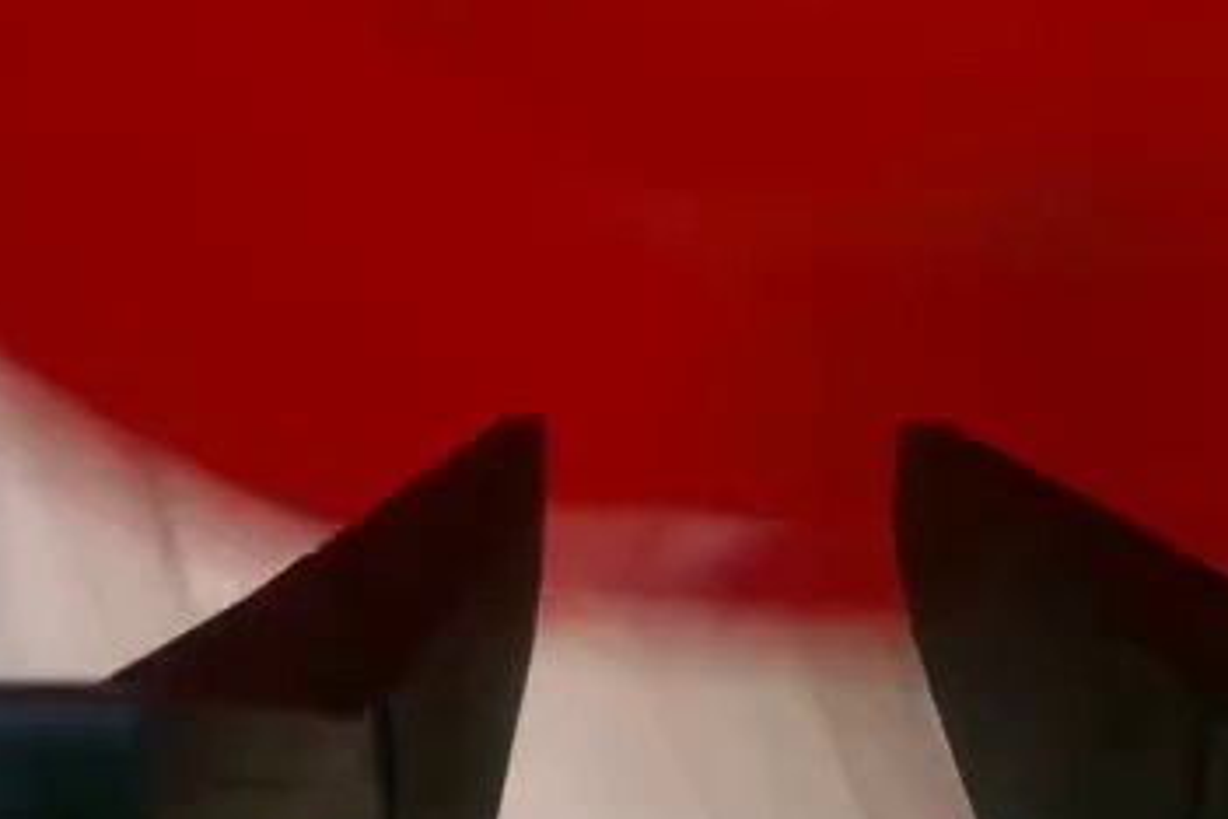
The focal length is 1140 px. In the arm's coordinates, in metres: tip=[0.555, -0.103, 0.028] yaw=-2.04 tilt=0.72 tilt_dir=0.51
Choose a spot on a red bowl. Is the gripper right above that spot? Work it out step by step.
Red bowl: at (680, 50)
Spot straight below the gripper: (861, 431)
Error right in the picture ≈ -0.024 m
Error up in the picture ≈ 0.046 m
Picture right, in the arm's axes = (cos(yaw), sin(yaw)) = (cos(-2.04), sin(-2.04)) = (-0.452, -0.892)
Picture up, in the arm's axes = (-sin(yaw), cos(yaw)) = (0.892, -0.452)
Move = error right · picture right + error up · picture up = -0.024 · (-0.452, -0.892) + 0.046 · (0.892, -0.452) = (0.052, 0.001) m
Target = tip + move = (0.555, -0.103) + (0.052, 0.001) = (0.607, -0.102) m
Length of the move = √(0.052² + 0.001²) = 0.052 m
Lined up (within 0.02 m)? 0.052 ≥ 0.02, so no
